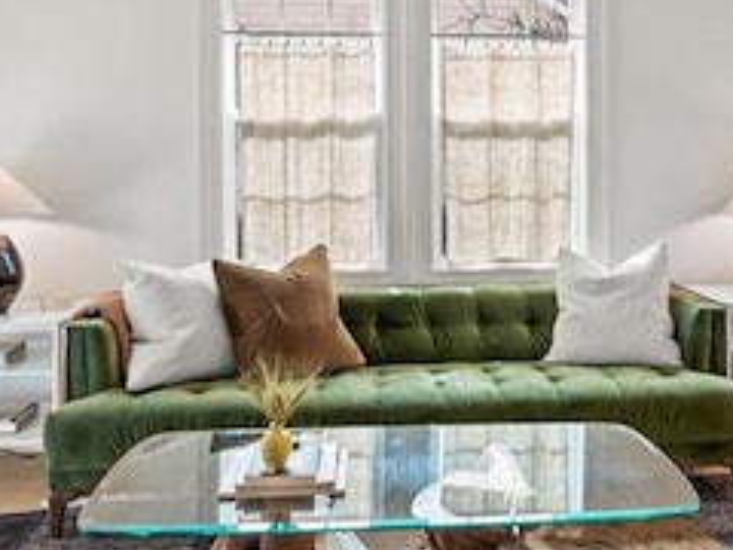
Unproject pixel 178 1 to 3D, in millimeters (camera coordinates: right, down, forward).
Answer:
(-804, -1187, 4017)

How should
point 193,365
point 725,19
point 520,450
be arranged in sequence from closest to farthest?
point 520,450 < point 193,365 < point 725,19

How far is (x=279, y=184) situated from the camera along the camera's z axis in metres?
4.22

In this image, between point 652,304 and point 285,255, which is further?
point 285,255

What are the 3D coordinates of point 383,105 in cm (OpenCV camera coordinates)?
(8, -76, 413)

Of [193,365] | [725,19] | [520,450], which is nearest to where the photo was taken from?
[520,450]

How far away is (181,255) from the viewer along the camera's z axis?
4172 millimetres

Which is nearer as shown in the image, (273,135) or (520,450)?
(520,450)

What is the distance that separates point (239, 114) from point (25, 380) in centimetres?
141

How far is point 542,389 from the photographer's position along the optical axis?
327cm

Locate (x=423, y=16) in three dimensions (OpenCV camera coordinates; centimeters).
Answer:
(25, -115, 406)

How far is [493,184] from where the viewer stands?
4.24 m

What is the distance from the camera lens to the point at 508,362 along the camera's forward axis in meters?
3.74

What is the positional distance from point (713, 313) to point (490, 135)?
1292mm

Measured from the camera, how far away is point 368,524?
2062 mm

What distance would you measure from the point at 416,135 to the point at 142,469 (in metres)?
2.14

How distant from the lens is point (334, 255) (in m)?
4.28

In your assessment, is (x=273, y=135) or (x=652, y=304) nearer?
(x=652, y=304)

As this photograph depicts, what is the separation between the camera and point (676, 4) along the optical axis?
161 inches

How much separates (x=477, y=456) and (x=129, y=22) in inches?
99.8

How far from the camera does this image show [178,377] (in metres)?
3.37

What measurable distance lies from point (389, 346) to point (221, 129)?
1210 millimetres

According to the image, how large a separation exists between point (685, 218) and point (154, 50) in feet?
8.16
